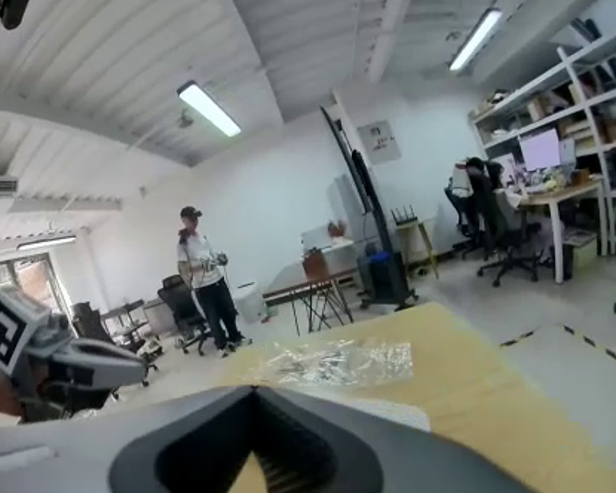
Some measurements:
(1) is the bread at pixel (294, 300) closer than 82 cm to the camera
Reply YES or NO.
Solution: not visible
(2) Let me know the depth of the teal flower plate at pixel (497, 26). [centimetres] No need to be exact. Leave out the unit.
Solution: can't see any teal flower plate
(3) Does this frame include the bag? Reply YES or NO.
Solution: YES
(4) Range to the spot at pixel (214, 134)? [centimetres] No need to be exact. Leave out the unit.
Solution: 307
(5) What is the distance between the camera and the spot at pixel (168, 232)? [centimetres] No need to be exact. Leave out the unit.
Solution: 349
